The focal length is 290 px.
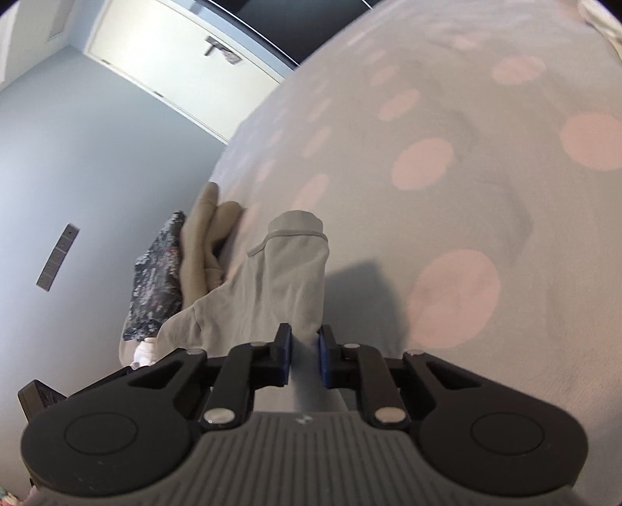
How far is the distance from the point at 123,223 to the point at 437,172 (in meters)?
1.958

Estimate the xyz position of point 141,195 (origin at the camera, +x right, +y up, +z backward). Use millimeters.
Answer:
(-1195, 481, -1807)

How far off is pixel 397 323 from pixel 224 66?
2559 millimetres

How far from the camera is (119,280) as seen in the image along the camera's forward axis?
1.525m

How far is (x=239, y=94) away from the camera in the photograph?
2.206 metres

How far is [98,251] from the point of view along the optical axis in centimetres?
146.7

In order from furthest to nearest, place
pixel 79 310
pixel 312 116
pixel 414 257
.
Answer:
pixel 79 310 → pixel 312 116 → pixel 414 257

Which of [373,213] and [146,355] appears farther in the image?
[146,355]

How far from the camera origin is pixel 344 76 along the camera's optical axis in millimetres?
612

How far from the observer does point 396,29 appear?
557 mm

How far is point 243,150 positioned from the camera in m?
0.980

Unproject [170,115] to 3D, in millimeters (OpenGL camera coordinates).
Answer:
(-1266, 1358, -2212)

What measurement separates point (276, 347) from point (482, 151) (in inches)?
9.91

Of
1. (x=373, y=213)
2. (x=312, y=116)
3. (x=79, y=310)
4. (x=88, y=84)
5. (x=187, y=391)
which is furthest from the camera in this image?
(x=88, y=84)

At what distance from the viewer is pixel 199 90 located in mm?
2157

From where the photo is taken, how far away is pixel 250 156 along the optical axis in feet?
2.753

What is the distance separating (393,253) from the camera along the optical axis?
0.249 metres

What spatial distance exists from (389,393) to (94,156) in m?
2.319

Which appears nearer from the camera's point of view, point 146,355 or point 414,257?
point 414,257

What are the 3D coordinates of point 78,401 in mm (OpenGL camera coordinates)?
(-56, -34, -48)

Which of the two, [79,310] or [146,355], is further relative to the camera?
[79,310]

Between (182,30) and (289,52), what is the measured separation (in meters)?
0.940

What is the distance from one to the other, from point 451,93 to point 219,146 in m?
2.631
